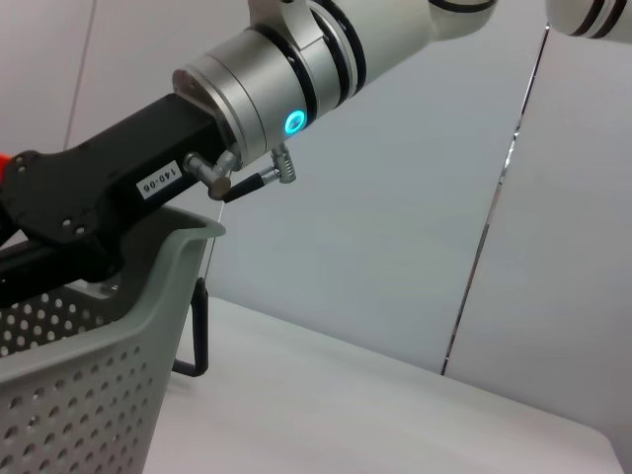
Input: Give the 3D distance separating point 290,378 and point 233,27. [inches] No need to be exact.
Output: 20 inches
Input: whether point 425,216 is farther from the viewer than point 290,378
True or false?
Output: true
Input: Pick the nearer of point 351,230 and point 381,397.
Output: point 381,397
